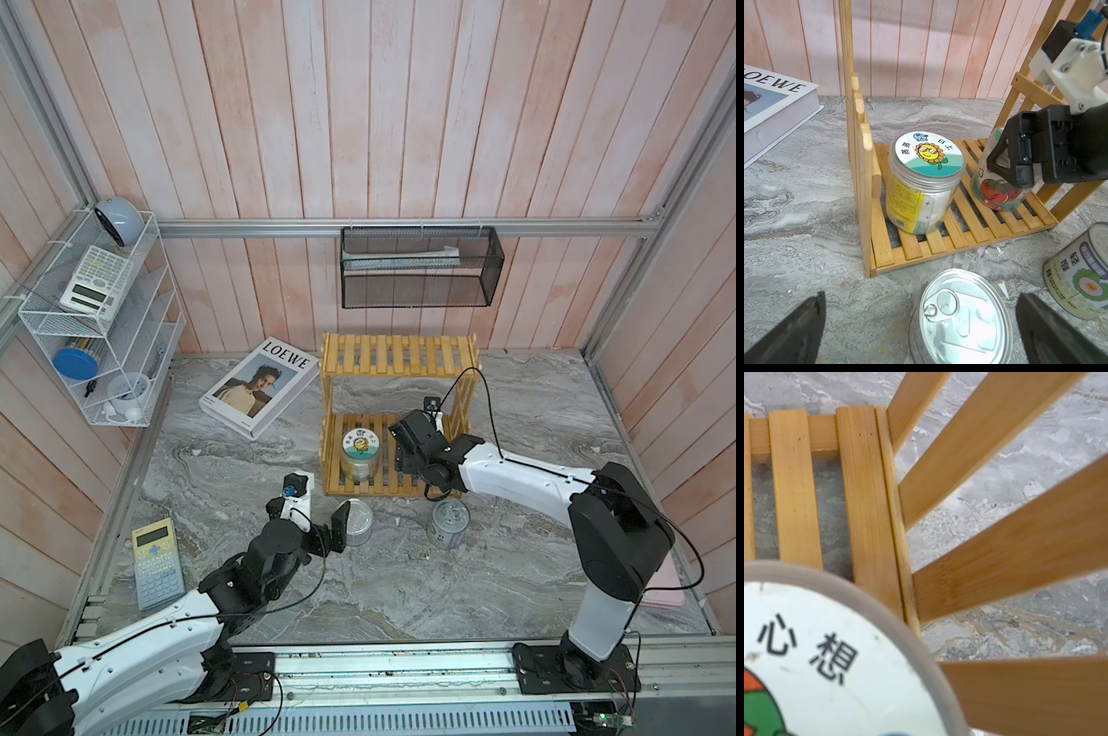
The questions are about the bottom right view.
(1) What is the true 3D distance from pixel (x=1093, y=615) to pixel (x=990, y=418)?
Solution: approximately 0.139 m
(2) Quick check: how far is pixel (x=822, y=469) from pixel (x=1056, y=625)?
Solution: approximately 0.138 m
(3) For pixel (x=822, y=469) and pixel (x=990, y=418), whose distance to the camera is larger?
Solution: pixel (x=822, y=469)
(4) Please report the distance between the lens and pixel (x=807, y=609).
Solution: approximately 0.076 m
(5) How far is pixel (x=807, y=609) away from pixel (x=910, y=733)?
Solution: approximately 0.030 m
